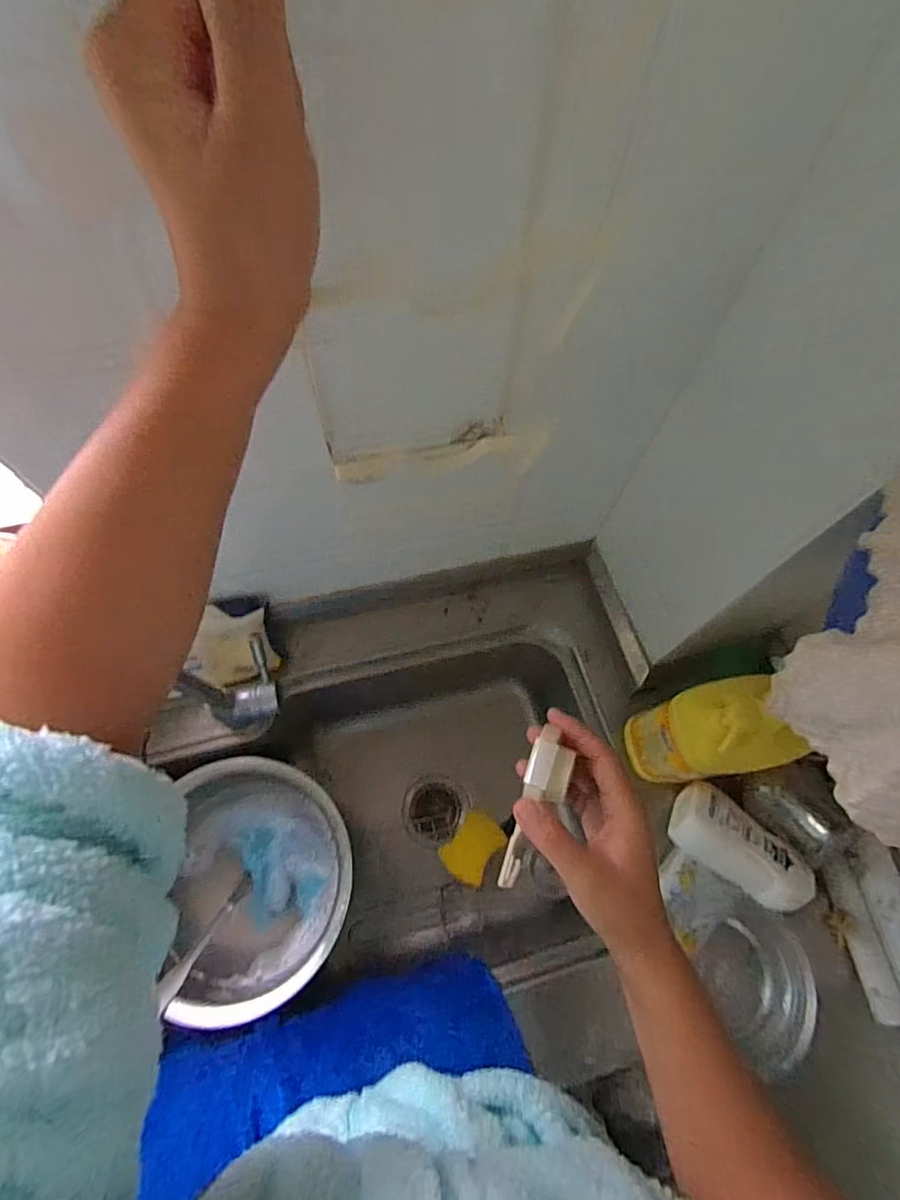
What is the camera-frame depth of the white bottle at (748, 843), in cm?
65.3
